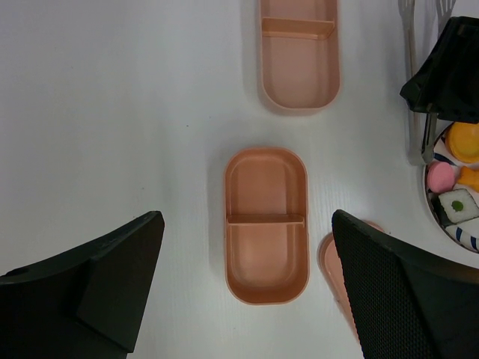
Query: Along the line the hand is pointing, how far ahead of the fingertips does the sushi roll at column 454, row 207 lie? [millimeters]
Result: 135 millimeters
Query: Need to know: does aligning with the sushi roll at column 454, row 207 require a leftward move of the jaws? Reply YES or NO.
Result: NO
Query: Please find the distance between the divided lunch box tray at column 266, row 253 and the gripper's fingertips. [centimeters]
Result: 25 centimeters
